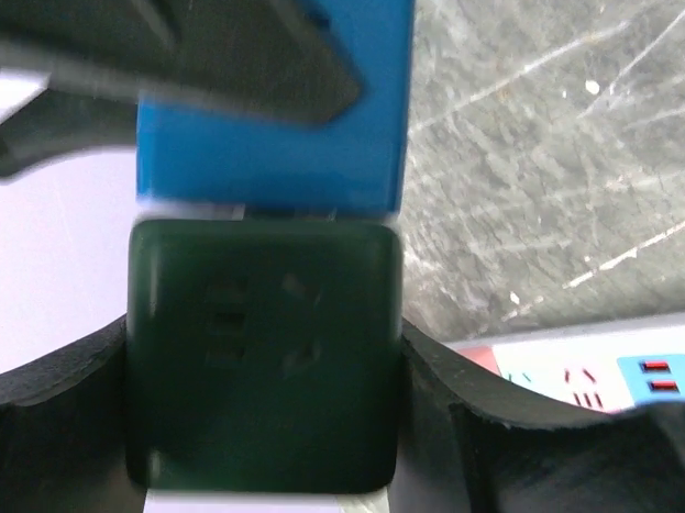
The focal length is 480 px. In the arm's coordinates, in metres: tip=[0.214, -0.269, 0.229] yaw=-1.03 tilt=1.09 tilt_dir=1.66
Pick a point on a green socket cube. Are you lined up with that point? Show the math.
Green socket cube: at (265, 364)
Going straight down, the gripper lands at: (642, 192)
Error right in the image ≈ 0.044 m (measured in the arm's xy plane; from this camera angle, the point appears left of the landing spot)
Error up in the image ≈ 0.021 m (measured in the arm's xy plane; from this camera angle, the point appears below the landing spot)
Image right, in the arm's axes = (cos(yaw), sin(yaw)) = (cos(-1.03), sin(-1.03)) = (0.515, -0.857)
Image up, in the arm's axes = (-sin(yaw), cos(yaw)) = (0.857, 0.515)
Move = error right * image right + error up * image up = 0.044 * (0.515, -0.857) + 0.021 * (0.857, 0.515) = (0.041, -0.027) m
Target = tip + move = (0.214, -0.269) + (0.041, -0.027) = (0.255, -0.296) m
Distance to move = sqrt(0.041^2 + (-0.027)^2) = 0.049 m
Lined up (within 0.02 m)? 0.049 >= 0.02, so no
